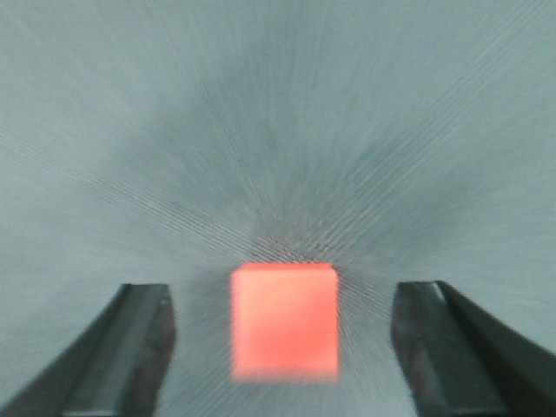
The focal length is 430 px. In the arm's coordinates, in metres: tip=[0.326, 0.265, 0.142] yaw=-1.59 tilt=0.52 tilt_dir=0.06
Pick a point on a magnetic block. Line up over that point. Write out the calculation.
Magnetic block: pixel (284, 303)
Spot straight below the gripper: (281, 289)
Error right in the image ≈ 0.002 m
Error up in the image ≈ -0.005 m
Image right, in the arm's axes = (cos(yaw), sin(yaw)) = (cos(-1.59), sin(-1.59)) = (-0.019, -1.000)
Image up, in the arm's axes = (-sin(yaw), cos(yaw)) = (1.000, -0.019)
Move = error right × image right + error up × image up = 0.002 × (-0.019, -1.000) + (-0.005) × (1.000, -0.019) = (-0.005, -0.002) m
Goal = tip + move = (0.326, 0.265) + (-0.005, -0.002) = (0.321, 0.263) m
Distance to move = √((-0.005)² + (-0.002)²) = 0.005 m
Lined up already (within 0.02 m)? 0.005 < 0.02, so yes
